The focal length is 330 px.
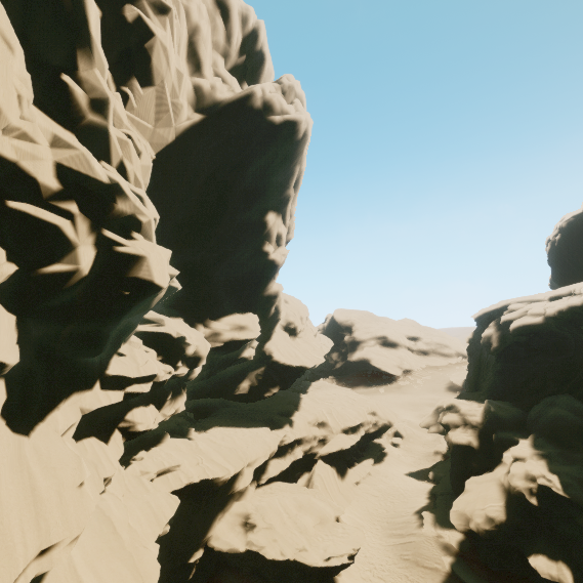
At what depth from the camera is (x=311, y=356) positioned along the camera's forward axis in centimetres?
3903

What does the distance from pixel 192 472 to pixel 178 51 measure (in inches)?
1007

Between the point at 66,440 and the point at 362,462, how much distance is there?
1415 inches

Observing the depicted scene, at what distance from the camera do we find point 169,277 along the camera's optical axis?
12984 millimetres

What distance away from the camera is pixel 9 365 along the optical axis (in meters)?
8.16

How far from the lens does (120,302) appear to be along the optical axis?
35.5 ft

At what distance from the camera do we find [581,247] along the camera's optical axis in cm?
4206

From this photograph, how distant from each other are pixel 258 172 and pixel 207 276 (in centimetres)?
1007

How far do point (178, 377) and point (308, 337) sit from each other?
2411cm

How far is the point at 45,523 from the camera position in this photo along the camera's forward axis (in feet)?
24.9

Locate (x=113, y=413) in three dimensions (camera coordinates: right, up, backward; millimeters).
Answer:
(-8546, -5852, -15868)

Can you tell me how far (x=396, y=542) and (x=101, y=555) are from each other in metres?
23.8

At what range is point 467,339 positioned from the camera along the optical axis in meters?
43.5

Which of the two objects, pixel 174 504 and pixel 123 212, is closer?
pixel 123 212

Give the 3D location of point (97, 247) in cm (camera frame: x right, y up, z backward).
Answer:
(-615, 139, -1060)

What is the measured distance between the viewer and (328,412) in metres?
38.4

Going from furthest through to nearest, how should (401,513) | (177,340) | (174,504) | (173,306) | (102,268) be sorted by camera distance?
(401,513)
(173,306)
(177,340)
(174,504)
(102,268)

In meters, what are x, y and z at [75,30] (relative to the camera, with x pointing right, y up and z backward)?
(-6.77, 8.18, -10.58)

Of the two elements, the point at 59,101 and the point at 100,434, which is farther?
the point at 100,434

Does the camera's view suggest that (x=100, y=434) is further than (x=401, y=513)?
No

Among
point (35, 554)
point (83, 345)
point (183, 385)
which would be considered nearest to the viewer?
point (35, 554)

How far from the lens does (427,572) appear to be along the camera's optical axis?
21.8 meters

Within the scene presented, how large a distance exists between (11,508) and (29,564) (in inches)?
47.0
